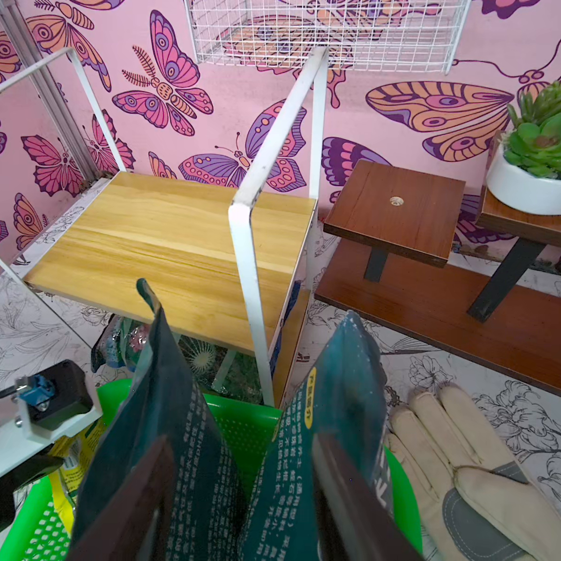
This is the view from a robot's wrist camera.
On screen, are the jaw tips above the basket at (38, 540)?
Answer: Yes
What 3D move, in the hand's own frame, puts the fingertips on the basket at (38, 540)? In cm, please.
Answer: Left 20.7 cm / down 27.4 cm / forward 10.7 cm
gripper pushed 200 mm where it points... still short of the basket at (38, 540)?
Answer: No
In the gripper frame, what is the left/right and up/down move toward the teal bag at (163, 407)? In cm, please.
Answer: Left 4.2 cm / down 3.9 cm
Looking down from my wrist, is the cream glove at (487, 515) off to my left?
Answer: No
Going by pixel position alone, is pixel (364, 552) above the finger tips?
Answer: No
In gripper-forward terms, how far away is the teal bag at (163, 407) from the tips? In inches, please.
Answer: About 2.0 in
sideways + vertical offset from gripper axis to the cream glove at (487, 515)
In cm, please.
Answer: Right 25.9 cm / down 27.8 cm
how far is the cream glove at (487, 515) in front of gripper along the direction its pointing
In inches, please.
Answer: About 5.3 in
